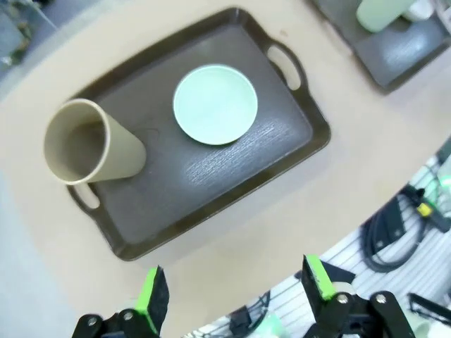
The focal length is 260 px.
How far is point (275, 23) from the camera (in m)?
0.40
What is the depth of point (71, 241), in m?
0.38
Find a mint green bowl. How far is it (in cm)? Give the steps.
Position in the image: (215, 98)
Edge pixels: (186, 133), (244, 75)
Span in the image = sqrt((244 - 186)^2 + (133 - 75)^2) = 82 px
Physical span ≈ 11.4 cm
Depth = focal length * physical span / span in the image = 260 * 11.4 / 82 = 36.1 cm
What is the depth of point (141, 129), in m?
0.39
